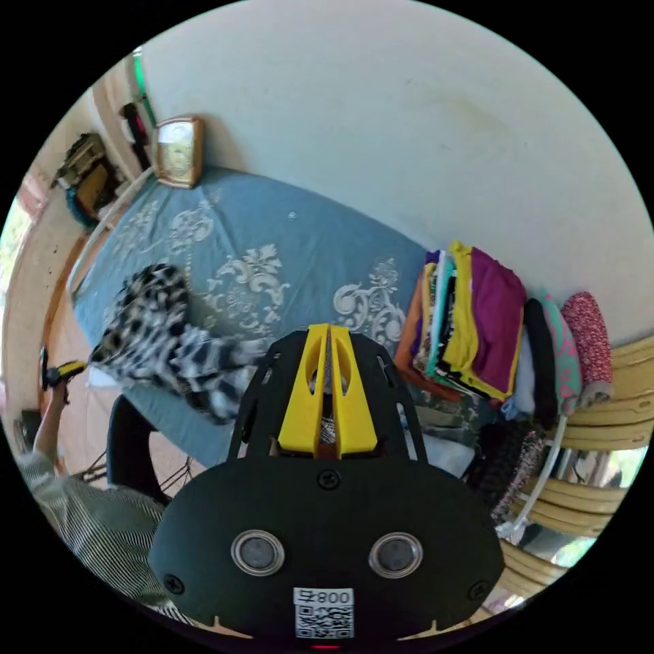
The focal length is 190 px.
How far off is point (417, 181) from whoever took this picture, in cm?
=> Approximately 48.7 centimeters.
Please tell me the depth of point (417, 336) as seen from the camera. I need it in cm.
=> I'd say 57.0 centimeters.
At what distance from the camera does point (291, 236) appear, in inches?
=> Maybe 26.8 inches.
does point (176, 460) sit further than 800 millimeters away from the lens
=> yes
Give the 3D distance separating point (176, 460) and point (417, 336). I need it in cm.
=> About 180.5 centimeters, straight-line.
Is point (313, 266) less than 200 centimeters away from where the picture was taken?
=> yes
